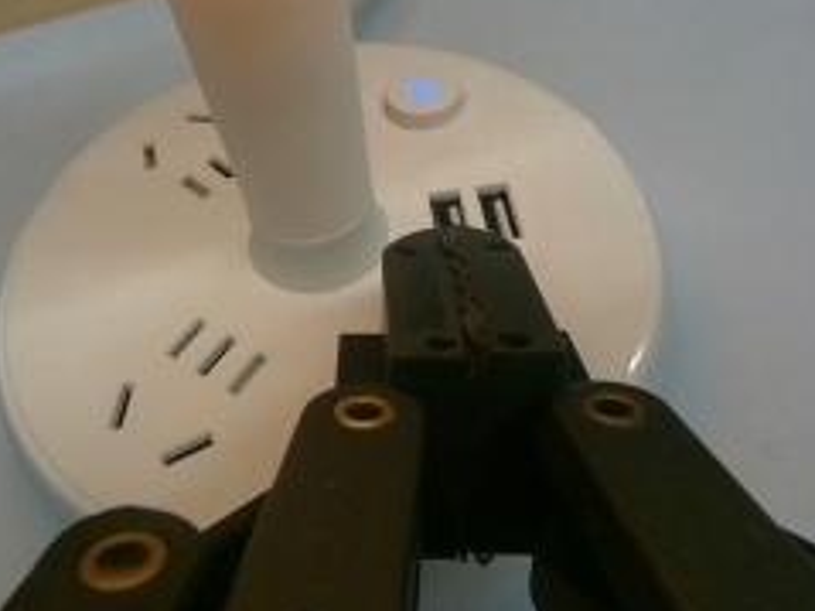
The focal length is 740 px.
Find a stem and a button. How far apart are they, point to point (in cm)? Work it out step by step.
Stem: at (274, 49), depth ≈ 9.1 cm
Button: at (427, 93), depth ≈ 14.8 cm
Gap across the image ≈ 2.4 cm
Depth gap = 14.8 − 9.1 = 5.7 cm
Distance = √(gap across the image² + depth gap²) = √(2.4² + 5.7²) = 6.2 cm
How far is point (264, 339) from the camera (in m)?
0.12
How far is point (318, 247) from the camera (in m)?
0.12
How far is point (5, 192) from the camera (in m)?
0.19
